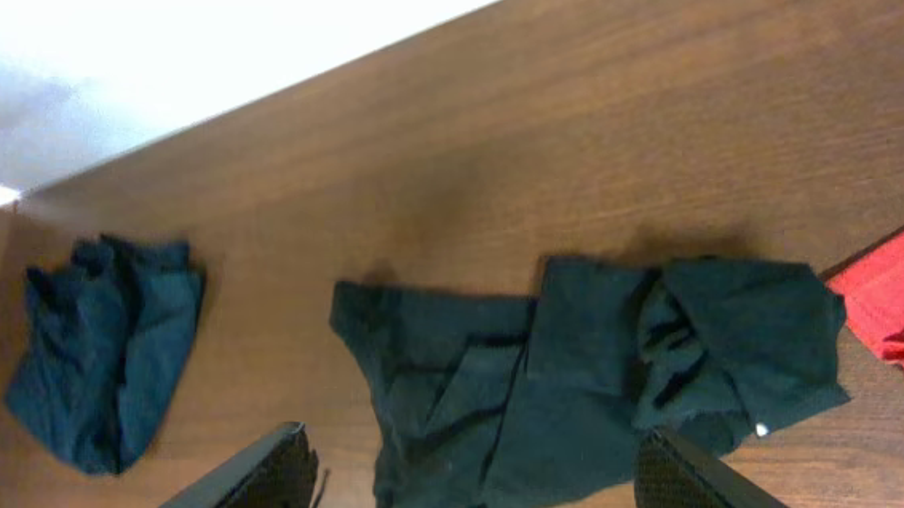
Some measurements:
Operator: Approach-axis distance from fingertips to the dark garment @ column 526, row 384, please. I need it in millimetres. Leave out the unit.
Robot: 227
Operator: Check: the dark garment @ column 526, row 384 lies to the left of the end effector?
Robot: no
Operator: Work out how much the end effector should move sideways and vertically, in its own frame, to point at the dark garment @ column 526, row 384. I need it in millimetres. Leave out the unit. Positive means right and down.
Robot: [36, 161]
